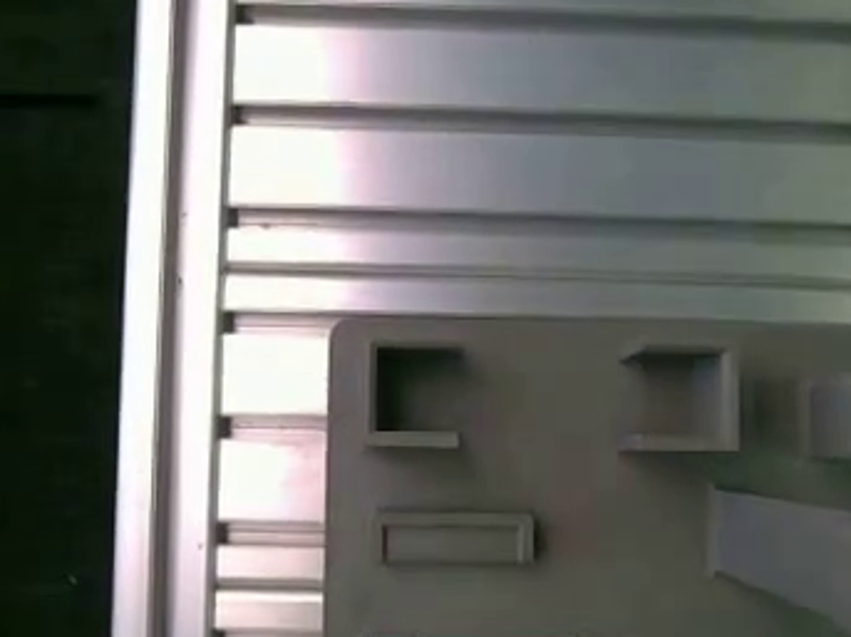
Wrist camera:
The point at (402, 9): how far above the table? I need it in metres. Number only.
0.000

